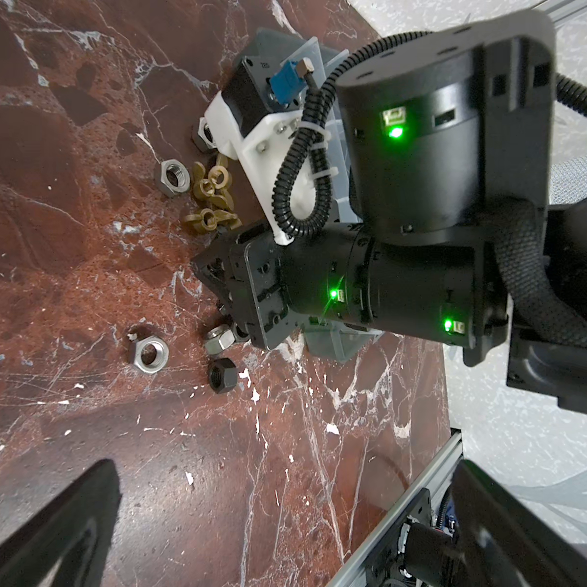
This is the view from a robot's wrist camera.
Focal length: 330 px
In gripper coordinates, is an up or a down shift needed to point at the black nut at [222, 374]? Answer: Shift down.
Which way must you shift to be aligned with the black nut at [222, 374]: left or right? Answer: Left, no doubt.
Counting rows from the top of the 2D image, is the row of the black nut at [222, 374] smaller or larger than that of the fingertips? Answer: The row number is smaller for the black nut at [222, 374].
